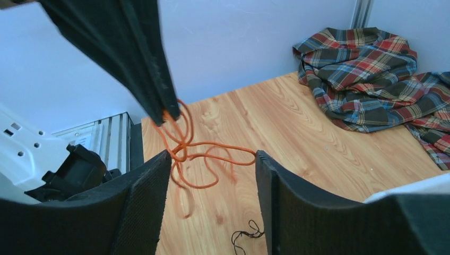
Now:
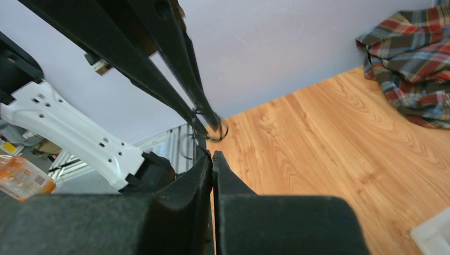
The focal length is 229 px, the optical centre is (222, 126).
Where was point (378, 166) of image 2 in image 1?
[310, 163]
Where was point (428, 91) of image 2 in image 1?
[348, 99]
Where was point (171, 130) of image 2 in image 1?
[99, 121]
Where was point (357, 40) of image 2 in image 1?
[294, 48]
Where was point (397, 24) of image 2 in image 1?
[325, 39]
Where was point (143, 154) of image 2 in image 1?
[68, 147]
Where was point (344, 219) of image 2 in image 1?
on the gripper
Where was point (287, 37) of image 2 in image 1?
[233, 34]
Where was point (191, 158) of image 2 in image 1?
[124, 152]
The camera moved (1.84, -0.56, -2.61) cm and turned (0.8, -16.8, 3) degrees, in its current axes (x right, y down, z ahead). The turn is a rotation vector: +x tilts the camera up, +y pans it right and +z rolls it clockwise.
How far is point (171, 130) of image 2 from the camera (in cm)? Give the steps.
In image 1: (99, 121)
Lens distortion: small
Corrected for the turn = (99, 121) rotated by (-0.8, 16.8, -3) degrees = (176, 129)
Shift in x = 176 − 171 = 5 px, too small to triangulate
Depth by eye ≈ 72.3 cm
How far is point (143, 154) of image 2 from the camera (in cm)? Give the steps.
In image 1: (68, 147)
Lens distortion: small
Corrected for the turn = (68, 147) rotated by (-0.8, 16.8, -3) degrees = (152, 153)
Shift in x = 152 − 143 = 9 px, too small to triangulate
Depth by eye ≈ 38.5 cm
